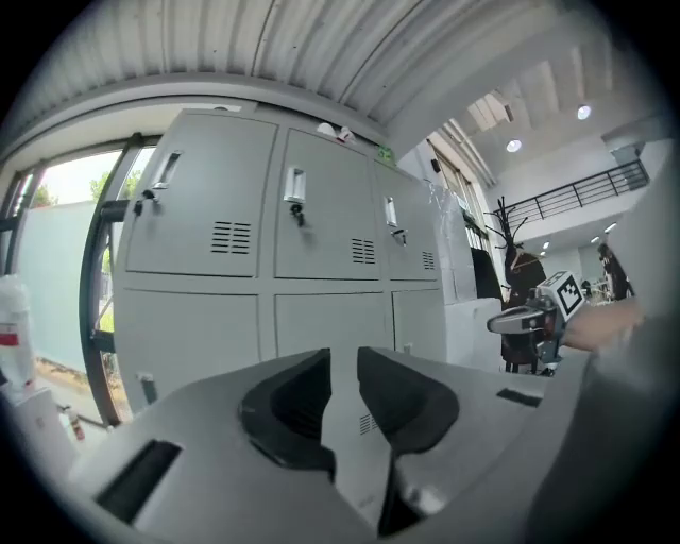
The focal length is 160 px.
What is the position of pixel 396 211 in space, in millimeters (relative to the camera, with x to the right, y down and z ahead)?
(181, -189, 490)

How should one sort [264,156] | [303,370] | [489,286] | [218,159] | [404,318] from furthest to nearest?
[489,286] → [404,318] → [264,156] → [218,159] → [303,370]

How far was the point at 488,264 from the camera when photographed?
105.1cm

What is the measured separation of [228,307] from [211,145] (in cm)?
36.2

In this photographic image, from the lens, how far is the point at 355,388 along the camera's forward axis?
323 mm

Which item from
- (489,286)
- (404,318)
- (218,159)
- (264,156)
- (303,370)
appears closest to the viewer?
(303,370)

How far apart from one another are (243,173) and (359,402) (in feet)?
1.911

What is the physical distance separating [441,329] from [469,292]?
0.407m

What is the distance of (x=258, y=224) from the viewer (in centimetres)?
28.4

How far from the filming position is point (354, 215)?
0.399 meters

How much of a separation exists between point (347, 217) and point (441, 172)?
2.480 metres

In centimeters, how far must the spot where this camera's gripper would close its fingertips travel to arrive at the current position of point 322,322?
21.6

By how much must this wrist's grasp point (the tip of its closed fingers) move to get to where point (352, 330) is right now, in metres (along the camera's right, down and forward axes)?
(0.016, 0.083, 0.233)

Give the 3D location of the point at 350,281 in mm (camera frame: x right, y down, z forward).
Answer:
(20, 25, 361)

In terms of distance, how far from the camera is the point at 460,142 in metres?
2.959

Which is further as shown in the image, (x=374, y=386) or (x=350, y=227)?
(x=350, y=227)

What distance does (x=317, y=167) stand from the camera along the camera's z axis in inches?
14.57

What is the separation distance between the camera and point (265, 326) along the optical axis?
10.33 inches

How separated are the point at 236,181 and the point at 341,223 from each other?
251 mm

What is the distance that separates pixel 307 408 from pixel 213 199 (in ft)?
1.172

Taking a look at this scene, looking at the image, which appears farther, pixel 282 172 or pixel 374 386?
pixel 282 172

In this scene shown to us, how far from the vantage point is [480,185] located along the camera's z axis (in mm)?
3972

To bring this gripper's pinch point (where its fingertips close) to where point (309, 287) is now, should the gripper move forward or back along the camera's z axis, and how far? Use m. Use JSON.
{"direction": "forward", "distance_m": 0.205}

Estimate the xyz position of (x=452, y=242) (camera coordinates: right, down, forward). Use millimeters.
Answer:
(586, -144, 745)

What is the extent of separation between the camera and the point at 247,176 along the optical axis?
0.282 m

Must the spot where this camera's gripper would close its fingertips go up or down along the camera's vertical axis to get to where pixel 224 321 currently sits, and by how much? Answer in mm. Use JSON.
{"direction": "down", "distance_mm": 34}
